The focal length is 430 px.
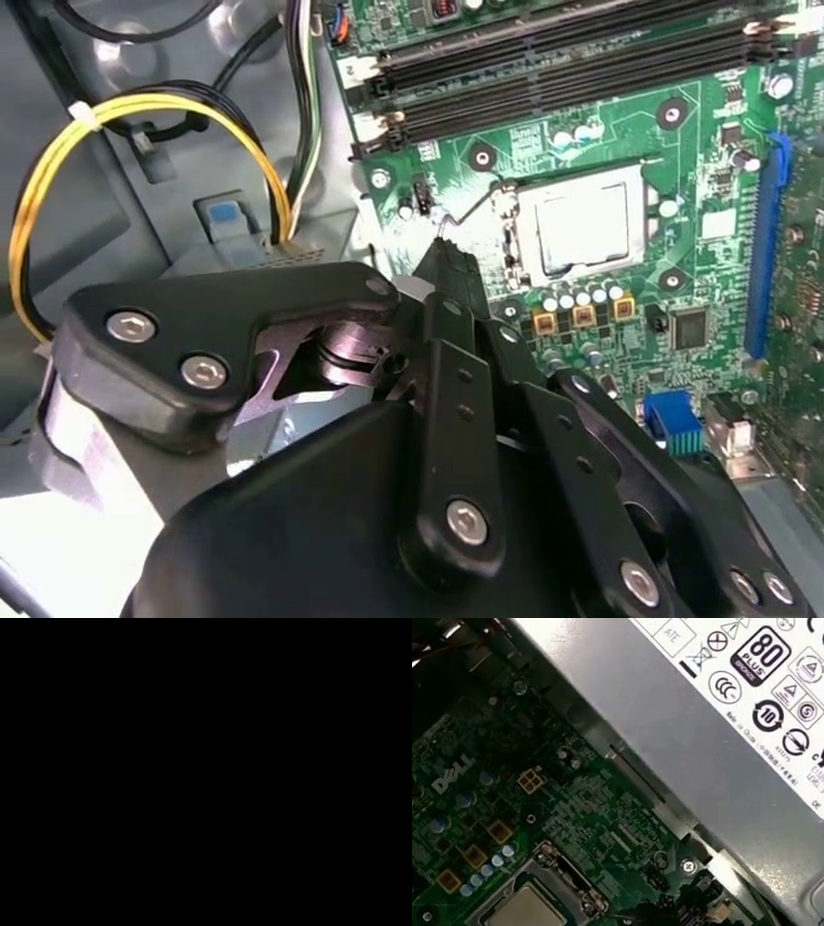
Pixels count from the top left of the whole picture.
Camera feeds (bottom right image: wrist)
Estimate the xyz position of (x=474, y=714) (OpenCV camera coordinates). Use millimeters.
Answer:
(-78, -31, 232)

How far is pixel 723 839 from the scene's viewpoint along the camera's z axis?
93 mm

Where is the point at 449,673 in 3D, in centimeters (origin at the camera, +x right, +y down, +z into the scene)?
(-8.0, -4.7, 20.0)

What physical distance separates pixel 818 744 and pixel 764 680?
0.060 ft

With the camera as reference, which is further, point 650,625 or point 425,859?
point 425,859

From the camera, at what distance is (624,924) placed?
0.238 metres

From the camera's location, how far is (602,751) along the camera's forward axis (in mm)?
240

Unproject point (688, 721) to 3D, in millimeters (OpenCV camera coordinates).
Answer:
(15, -11, 92)

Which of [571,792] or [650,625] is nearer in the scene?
[650,625]

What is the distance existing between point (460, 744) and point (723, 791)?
17.8 cm

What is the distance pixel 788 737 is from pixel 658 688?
0.031 meters

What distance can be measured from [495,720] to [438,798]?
0.170 ft

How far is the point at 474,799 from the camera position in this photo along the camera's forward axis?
234 mm

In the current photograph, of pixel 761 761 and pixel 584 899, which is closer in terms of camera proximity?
pixel 761 761

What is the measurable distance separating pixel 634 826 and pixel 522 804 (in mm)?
62

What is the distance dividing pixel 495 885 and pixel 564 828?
0.154ft

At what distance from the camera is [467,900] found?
235mm

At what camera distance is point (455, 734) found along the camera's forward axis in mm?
233

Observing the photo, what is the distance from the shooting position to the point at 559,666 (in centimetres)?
9.2

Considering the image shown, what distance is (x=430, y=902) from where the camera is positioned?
0.773ft

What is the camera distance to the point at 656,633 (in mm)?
91
